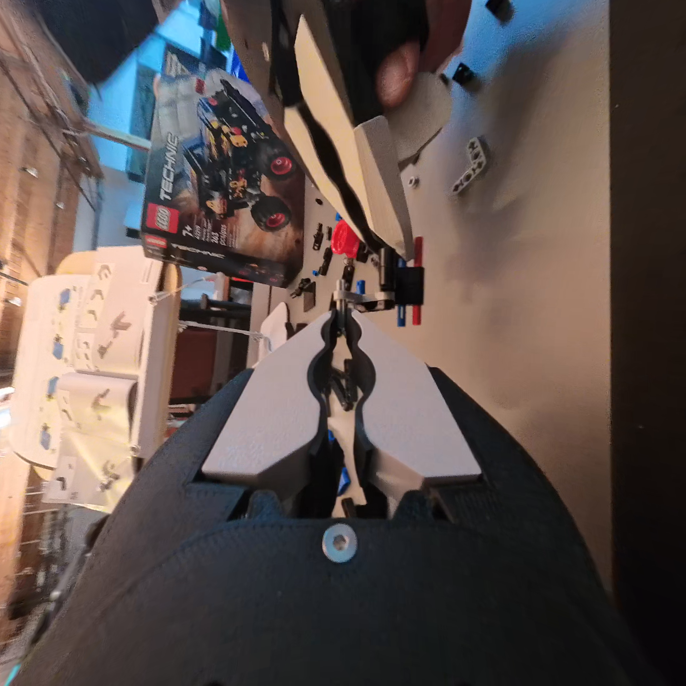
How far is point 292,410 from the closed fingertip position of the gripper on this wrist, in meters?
0.08

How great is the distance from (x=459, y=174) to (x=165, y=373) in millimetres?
393

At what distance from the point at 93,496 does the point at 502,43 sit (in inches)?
23.61

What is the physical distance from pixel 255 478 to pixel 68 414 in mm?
480

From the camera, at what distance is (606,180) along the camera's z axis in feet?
0.36

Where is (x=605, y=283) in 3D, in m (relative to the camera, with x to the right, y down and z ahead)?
(0.100, -0.023, 0.109)

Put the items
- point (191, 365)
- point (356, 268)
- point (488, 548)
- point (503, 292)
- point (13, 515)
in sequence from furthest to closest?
1. point (13, 515)
2. point (191, 365)
3. point (356, 268)
4. point (503, 292)
5. point (488, 548)

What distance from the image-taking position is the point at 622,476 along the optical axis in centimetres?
9.0

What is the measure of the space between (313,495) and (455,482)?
0.760ft

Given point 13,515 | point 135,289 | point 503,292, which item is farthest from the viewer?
point 13,515

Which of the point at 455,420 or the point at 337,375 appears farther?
the point at 337,375

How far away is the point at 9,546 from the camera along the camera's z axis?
186.91 inches

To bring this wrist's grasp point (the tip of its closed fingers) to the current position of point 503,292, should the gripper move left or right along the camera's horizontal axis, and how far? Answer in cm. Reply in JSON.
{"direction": "right", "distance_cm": 8.0}

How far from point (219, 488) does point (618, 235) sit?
140mm

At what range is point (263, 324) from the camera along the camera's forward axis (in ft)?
1.83

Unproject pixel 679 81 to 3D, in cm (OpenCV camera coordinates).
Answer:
(9.7, -7.5, 8.3)

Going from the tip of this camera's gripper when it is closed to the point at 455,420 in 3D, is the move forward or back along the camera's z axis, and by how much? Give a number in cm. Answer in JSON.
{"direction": "back", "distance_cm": 7.5}

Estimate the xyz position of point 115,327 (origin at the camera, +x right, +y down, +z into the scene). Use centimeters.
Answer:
(-30.2, -2.0, 38.2)

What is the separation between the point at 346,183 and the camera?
0.498ft

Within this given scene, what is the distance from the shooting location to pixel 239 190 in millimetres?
375

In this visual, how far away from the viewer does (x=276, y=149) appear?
0.41 meters

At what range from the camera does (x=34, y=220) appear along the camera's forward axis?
4551 mm

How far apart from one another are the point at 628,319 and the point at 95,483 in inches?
21.45

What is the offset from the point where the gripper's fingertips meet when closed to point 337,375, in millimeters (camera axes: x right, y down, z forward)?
(-5, 48, 131)

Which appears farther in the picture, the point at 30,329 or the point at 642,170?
the point at 30,329

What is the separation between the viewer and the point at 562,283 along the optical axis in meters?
0.12

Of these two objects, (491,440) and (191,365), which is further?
(191,365)
